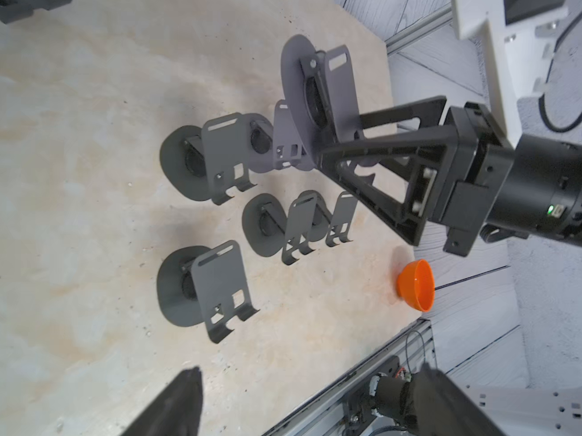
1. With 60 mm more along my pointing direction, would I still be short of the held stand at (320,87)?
Yes
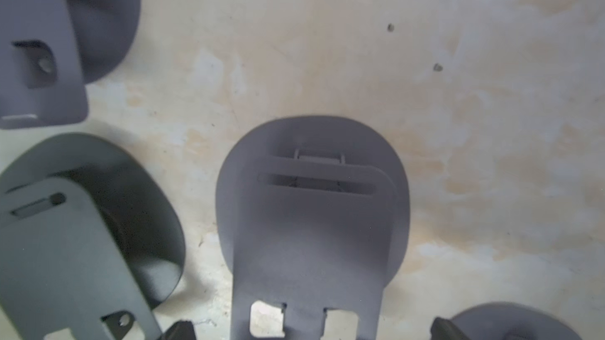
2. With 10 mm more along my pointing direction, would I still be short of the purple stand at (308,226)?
Yes
